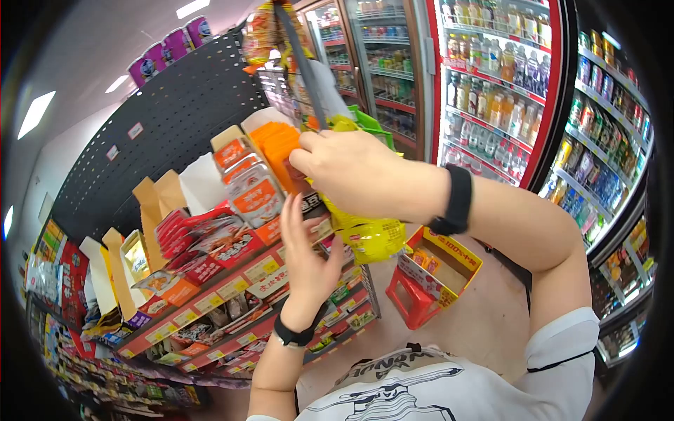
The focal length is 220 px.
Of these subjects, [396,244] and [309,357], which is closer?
[396,244]

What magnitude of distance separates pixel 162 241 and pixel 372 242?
360 millimetres

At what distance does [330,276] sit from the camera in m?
0.280

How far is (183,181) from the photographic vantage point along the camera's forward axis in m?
0.352

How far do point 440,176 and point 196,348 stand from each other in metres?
0.705

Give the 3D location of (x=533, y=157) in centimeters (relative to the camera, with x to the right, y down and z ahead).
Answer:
(94.9, -24.8, 66.8)

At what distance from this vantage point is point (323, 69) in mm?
225

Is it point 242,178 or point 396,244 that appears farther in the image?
point 396,244

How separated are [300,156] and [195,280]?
0.311m

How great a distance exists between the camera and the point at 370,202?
17.7cm

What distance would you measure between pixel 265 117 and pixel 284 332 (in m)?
0.417

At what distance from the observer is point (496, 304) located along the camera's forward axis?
3.694 feet

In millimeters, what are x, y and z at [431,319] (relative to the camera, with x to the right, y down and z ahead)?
(639, 722, 1174)

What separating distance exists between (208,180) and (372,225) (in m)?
0.326

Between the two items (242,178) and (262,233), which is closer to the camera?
(242,178)

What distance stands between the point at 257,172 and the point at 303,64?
16.8 centimetres

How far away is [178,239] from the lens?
0.267 metres

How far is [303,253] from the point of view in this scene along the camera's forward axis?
27.2 centimetres

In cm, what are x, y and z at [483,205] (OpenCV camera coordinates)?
(11.9, -0.3, 14.3)

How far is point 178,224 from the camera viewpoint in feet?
0.893

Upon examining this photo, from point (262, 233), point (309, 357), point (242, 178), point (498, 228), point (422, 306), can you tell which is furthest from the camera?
point (309, 357)

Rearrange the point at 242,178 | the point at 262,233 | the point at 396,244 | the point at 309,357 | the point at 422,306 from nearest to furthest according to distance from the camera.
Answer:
the point at 242,178, the point at 262,233, the point at 396,244, the point at 422,306, the point at 309,357

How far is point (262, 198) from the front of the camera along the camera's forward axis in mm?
295
